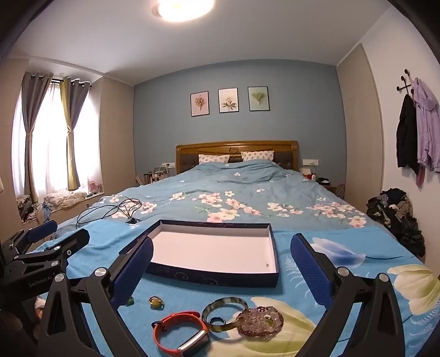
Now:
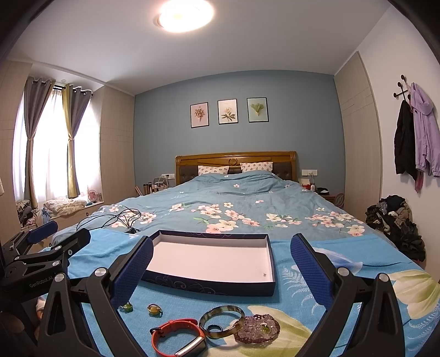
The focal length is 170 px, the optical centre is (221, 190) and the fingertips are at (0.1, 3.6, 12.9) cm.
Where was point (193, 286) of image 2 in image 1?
[195, 277]
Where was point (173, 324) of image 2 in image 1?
[175, 317]
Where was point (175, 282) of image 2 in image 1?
[176, 274]
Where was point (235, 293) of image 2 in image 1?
[238, 284]
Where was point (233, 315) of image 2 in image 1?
[236, 307]
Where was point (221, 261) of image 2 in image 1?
[223, 251]
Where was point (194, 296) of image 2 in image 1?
[196, 287]
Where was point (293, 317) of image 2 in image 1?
[297, 310]
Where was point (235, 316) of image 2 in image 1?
[238, 308]
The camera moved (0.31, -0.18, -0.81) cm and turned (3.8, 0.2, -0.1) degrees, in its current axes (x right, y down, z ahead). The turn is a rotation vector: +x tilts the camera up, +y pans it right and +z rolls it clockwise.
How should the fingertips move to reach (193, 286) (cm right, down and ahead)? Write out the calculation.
In image 1: (195, 277)
Lens distortion: too large to triangulate
Depth by eye ≈ 24.5 cm
Right of the camera ≈ -4.6 cm
Down from the camera ≈ 16.0 cm
Offset = (right, down, depth) − fingertips = (-4.6, 16.0, 24.5) − (0.1, 3.6, 12.9) = (-4.7, 12.4, 11.6) cm
If I closed now, would that point be between the fingertips? no
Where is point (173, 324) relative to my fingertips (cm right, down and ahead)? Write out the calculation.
In image 1: (175, 317)
Lens distortion: too large to triangulate
Depth by eye ≈ 16.2 cm
Right of the camera ≈ -6.2 cm
Down from the camera ≈ 17.4 cm
Offset = (right, down, depth) − fingertips = (-6.2, 17.4, 16.2) − (0.1, 3.6, 12.9) = (-6.3, 13.8, 3.3) cm
If I closed now, would that point be between the fingertips? no
